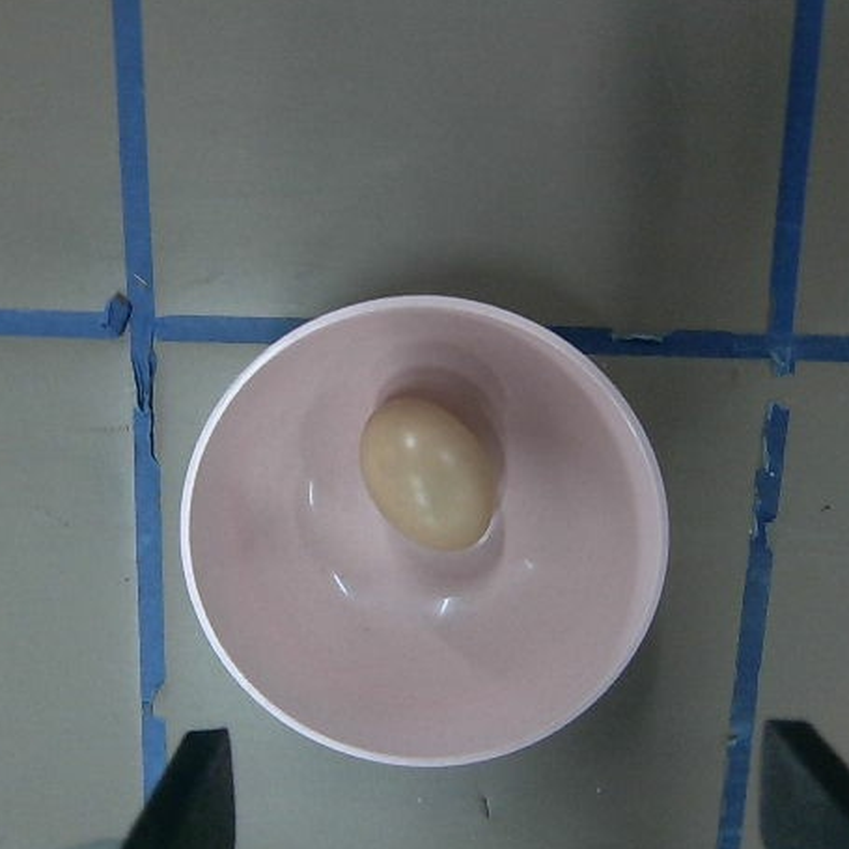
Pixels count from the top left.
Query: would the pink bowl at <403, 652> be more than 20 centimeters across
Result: Nope.
